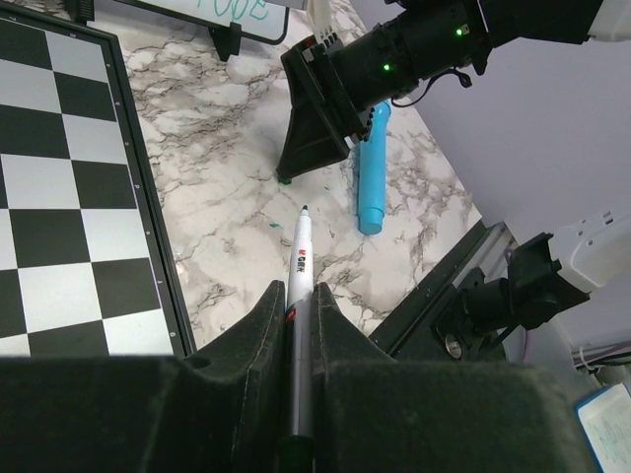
### the depth at the surface at (149,279)?
24.8cm

### the surface at (249,366) or the surface at (468,233) nearer to camera
the surface at (249,366)

### The surface at (468,233) to the surface at (238,363), how far?
65.6cm

### At what distance from the camera does the surface at (257,93) appear?
43.6cm

### Looking at this photo, what's the depth of the surface at (301,310)?
11.6cm

### Can you tell me whether the surface at (585,286) or the surface at (238,363) is closer to the camera?
the surface at (238,363)

